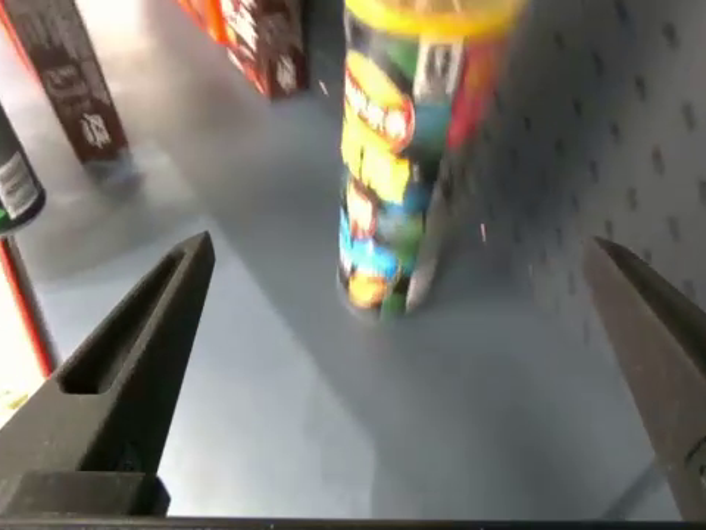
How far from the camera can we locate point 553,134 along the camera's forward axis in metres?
0.28

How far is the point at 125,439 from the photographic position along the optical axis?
7.8cm

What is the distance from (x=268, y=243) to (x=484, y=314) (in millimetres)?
174

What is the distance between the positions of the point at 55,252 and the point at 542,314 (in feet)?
1.17

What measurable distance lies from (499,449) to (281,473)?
0.434 ft

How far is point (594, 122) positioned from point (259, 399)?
0.25 m

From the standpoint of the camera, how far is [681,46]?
20.2 cm

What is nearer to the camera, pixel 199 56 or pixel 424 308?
pixel 424 308

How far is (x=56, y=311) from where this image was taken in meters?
0.33

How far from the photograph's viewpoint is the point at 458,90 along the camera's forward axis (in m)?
0.20

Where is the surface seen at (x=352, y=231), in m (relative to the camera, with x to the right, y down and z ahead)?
(0.000, -0.020, 0.287)

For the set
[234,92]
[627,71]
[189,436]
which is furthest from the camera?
[234,92]

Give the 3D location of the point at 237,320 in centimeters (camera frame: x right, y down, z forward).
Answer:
(-8.0, 3.8, 33.7)

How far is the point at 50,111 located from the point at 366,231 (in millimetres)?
360

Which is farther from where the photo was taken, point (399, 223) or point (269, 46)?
point (269, 46)

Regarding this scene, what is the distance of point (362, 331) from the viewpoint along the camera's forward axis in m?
0.34

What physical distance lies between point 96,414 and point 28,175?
287mm

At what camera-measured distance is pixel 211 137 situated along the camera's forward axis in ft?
1.48

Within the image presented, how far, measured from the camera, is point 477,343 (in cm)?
33.6

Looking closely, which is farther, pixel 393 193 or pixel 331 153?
pixel 331 153

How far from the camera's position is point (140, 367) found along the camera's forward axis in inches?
3.28

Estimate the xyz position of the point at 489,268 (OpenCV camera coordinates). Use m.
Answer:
(0.106, 0.003, 0.371)

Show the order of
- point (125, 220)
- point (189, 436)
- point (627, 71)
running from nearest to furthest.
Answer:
1. point (627, 71)
2. point (189, 436)
3. point (125, 220)
